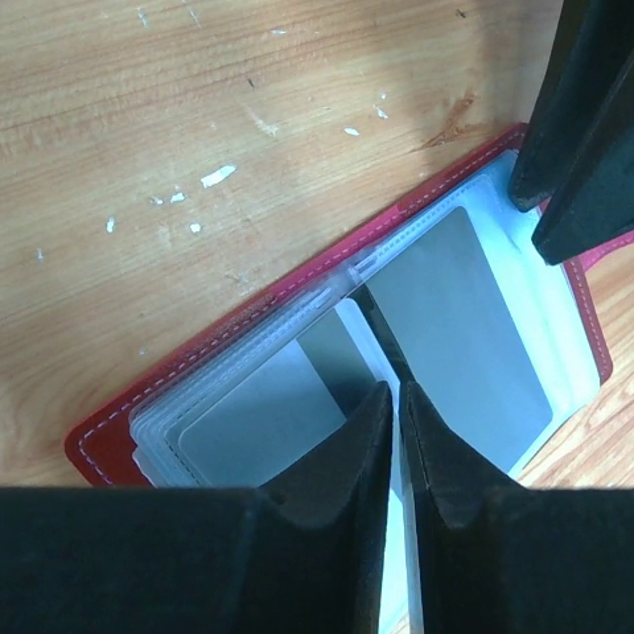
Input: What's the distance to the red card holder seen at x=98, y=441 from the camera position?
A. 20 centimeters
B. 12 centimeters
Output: B. 12 centimeters
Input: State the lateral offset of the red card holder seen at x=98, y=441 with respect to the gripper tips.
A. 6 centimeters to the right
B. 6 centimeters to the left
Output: B. 6 centimeters to the left
